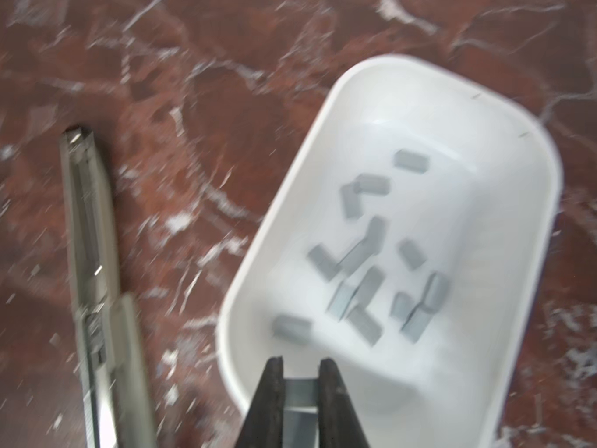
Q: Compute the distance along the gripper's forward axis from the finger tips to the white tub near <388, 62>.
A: 17.5 cm from the fingertips.
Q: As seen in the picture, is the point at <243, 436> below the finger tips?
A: Yes.
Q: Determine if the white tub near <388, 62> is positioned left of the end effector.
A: no
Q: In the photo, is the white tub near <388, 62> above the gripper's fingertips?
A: Yes.
